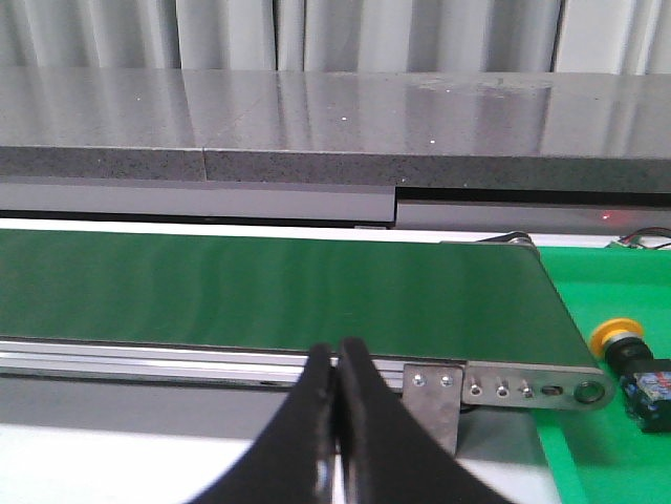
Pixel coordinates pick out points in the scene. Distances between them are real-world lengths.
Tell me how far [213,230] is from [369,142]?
0.218m

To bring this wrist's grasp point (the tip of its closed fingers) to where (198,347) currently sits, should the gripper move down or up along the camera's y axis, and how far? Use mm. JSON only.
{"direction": "down", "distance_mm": 32}

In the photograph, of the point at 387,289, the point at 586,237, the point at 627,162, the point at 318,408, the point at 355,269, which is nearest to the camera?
the point at 318,408

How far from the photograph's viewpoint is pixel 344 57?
122.4cm

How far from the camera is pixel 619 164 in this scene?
1.844ft

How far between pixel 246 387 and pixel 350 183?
0.293 m

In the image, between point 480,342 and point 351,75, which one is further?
point 351,75

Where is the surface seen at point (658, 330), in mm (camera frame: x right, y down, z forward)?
(275, 76, 438)

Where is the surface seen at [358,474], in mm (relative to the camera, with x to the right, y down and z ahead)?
(3, 32, 70)

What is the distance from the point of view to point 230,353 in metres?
0.308

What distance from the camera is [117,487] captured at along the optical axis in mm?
307

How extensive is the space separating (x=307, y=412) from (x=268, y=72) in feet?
3.657

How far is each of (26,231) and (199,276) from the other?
7.26 inches

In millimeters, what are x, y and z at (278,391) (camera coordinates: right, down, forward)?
(-38, 108, 369)

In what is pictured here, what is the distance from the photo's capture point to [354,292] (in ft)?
1.198

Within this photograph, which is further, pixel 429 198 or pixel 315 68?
pixel 315 68

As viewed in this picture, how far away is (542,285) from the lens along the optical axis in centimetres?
37.2

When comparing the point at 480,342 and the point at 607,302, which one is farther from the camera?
the point at 607,302

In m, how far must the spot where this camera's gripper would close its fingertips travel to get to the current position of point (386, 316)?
0.225

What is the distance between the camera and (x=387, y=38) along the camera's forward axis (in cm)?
116.7

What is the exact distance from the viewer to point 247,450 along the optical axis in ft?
0.243

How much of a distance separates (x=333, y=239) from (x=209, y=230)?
246mm

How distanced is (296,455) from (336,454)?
0.066 ft

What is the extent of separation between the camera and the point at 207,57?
1.233 m

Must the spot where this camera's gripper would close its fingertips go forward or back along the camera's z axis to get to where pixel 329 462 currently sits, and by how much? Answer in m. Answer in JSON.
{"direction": "back", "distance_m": 0.045}

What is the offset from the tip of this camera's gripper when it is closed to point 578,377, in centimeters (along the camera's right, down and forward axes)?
(13.3, 4.4, 17.2)

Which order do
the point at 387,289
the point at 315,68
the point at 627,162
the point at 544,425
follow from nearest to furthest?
the point at 544,425, the point at 387,289, the point at 627,162, the point at 315,68
